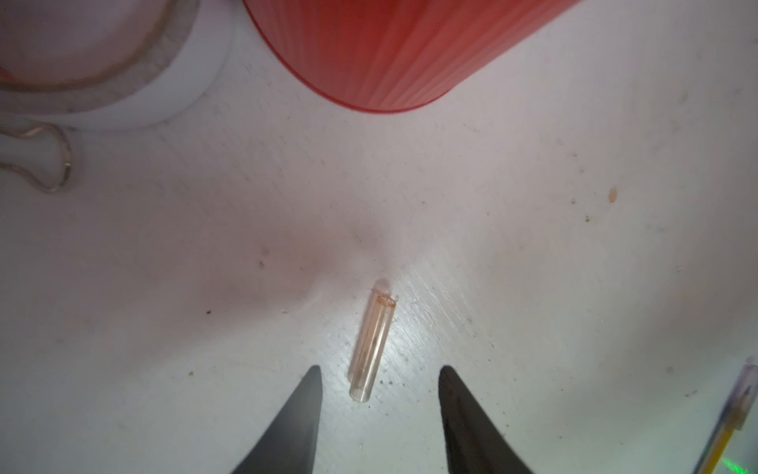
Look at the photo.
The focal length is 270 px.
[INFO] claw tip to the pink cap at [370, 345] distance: 35 millimeters.
